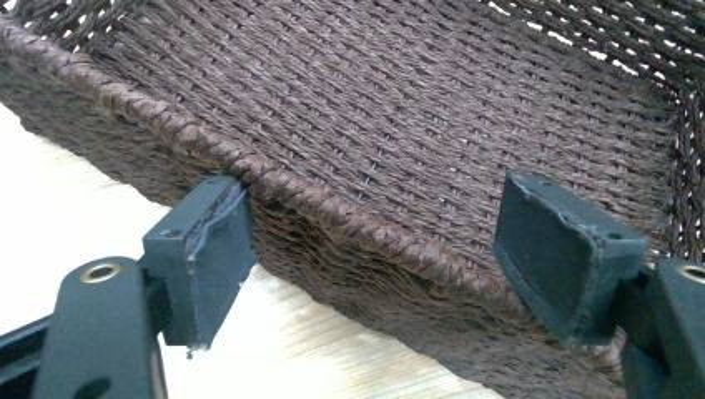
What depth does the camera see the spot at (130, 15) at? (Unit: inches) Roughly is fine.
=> 9 inches.
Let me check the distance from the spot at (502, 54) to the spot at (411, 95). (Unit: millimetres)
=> 87 millimetres.
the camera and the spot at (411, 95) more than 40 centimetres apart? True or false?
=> False.
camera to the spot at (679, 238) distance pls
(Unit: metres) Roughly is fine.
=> 0.22 metres.
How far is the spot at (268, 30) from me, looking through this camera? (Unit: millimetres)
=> 253 millimetres.
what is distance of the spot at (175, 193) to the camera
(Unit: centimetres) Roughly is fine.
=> 17 centimetres.
